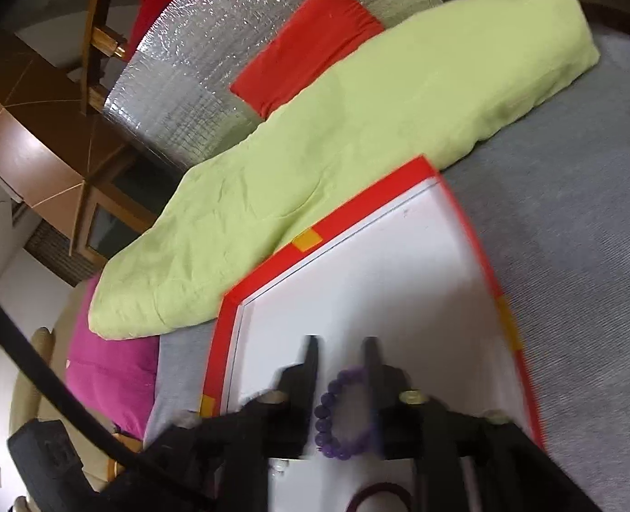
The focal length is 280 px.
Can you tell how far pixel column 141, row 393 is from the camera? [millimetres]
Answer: 423 millimetres
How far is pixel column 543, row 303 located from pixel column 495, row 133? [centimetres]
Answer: 15.1 centimetres
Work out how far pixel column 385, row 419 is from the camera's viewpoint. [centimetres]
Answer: 6.6 centimetres
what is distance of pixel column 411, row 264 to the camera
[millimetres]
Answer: 174 millimetres
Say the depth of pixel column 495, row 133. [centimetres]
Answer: 18.0 centimetres
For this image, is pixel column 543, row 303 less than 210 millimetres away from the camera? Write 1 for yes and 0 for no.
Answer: 1
